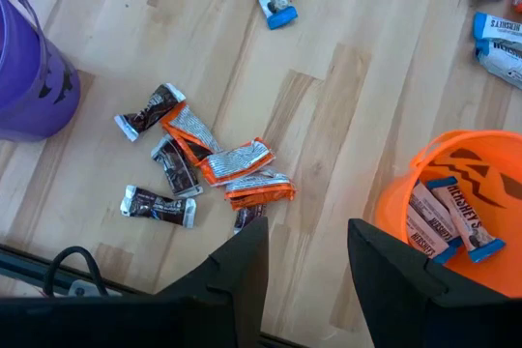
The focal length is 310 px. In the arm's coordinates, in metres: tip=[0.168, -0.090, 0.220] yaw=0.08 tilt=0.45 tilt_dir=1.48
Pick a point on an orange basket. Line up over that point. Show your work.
Orange basket: at (403, 209)
Going straight down, the gripper lands at: (274, 214)
Gap right in the picture ≈ 0.089 m
Gap up in the picture ≈ 0.006 m
Picture right, in the arm's axes = (cos(yaw), sin(yaw)) = (cos(0.08), sin(0.08)) = (0.997, 0.080)
Picture up, in the arm's axes = (-sin(yaw), cos(yaw)) = (-0.080, 0.997)
Move = gap right · picture right + gap up · picture up = 0.089 · (0.997, 0.080) + 0.006 · (-0.080, 0.997) = (0.088, 0.013) m
Target = tip + move = (0.168, -0.090) + (0.088, 0.013) = (0.256, -0.077) m
Distance to move = √(0.088² + 0.013²) = 0.089 m
Lined up before the move (within 0.02 m)? 0.089 ≥ 0.02, so no
